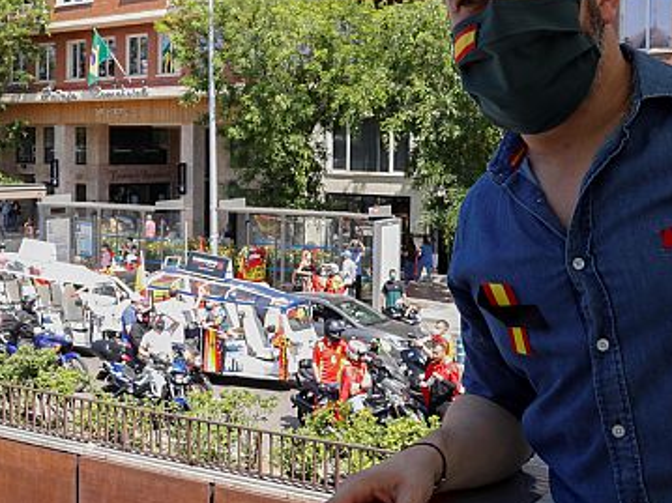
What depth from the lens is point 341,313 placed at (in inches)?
708

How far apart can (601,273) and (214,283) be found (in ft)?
55.0

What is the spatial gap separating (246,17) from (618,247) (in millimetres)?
27549

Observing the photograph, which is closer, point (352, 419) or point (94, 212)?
point (352, 419)

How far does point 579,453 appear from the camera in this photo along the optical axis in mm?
1798

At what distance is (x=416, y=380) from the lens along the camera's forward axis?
562 inches

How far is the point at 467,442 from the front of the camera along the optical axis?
2018 mm

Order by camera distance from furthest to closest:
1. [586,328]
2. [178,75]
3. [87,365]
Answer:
[178,75]
[87,365]
[586,328]

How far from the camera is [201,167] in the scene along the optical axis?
3650 cm

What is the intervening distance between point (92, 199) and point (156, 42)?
27.5 ft

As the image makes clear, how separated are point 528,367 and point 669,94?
55 cm

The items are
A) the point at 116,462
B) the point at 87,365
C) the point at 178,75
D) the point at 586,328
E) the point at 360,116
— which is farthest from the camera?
the point at 178,75

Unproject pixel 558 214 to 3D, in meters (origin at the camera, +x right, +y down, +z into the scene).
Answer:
(0.38, -0.07, 1.78)

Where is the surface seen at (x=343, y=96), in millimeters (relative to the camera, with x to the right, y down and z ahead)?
(189, -4155, 26820)

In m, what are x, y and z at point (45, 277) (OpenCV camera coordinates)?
(-5.60, 0.52, 19.01)

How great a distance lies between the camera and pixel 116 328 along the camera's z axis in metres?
17.8

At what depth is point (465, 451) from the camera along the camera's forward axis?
200cm

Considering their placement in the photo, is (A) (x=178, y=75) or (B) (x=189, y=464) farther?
(A) (x=178, y=75)

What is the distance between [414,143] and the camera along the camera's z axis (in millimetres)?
27824

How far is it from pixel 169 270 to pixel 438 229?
1028 cm

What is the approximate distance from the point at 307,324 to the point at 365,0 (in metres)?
14.6

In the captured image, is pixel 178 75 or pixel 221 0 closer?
pixel 221 0

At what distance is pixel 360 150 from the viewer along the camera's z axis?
3337 cm
